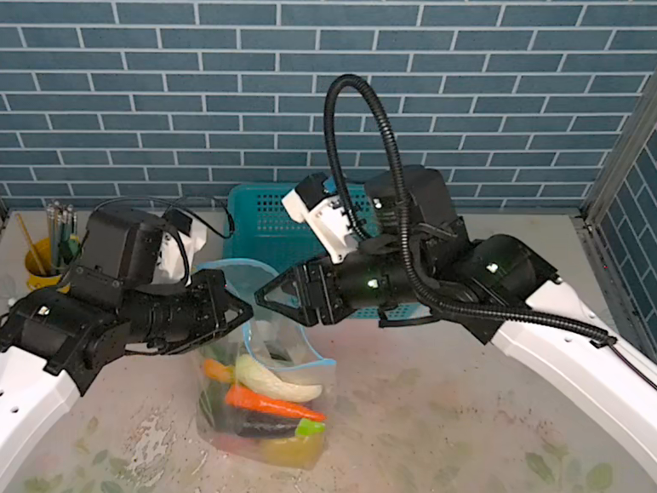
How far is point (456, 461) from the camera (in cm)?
92.2
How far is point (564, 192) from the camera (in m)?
1.228
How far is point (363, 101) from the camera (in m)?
0.503
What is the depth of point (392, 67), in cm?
102.9
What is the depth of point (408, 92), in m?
1.058
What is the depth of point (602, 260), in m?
1.229
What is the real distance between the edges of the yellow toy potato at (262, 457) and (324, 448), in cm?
8.9
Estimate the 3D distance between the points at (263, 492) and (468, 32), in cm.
76.1
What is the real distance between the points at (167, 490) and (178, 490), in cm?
1.5
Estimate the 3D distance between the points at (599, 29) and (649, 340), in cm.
54.0
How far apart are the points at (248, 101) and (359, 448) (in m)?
0.602
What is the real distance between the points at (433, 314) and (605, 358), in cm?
13.2
